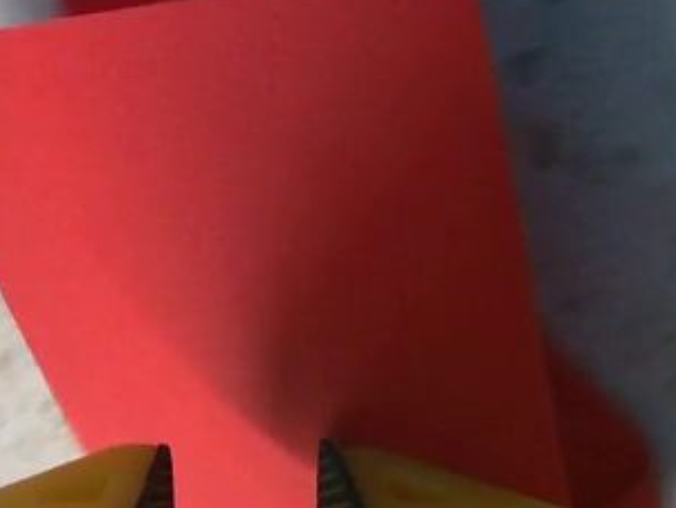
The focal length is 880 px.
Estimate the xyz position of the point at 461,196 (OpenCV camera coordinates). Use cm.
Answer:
(1.0, -0.5, 7.6)

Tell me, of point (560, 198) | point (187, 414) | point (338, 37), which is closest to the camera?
point (338, 37)

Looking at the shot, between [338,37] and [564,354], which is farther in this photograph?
[564,354]

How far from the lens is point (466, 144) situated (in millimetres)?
74

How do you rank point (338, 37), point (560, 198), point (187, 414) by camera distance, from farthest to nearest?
point (187, 414), point (560, 198), point (338, 37)

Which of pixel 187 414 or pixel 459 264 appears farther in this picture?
pixel 187 414

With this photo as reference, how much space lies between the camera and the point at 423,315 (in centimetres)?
8.1

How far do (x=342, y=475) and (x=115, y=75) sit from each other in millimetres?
49

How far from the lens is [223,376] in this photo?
0.351ft

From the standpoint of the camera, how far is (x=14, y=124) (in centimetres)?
11.6

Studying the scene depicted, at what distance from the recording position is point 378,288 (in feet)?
0.272

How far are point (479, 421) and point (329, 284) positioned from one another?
0.060 ft

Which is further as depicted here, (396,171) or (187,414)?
(187,414)

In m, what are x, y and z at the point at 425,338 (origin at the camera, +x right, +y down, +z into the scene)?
(0.008, 0.007, 0.082)

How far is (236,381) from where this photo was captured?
105mm

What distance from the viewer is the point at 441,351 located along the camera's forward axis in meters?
0.082

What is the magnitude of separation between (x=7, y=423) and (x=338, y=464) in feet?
0.374

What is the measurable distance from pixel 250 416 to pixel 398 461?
0.026 meters

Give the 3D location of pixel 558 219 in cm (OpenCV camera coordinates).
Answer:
(2.3, -0.4, 9.7)

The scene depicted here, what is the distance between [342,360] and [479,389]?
1.4cm

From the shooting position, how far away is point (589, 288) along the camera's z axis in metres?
0.098

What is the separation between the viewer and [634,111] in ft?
0.290
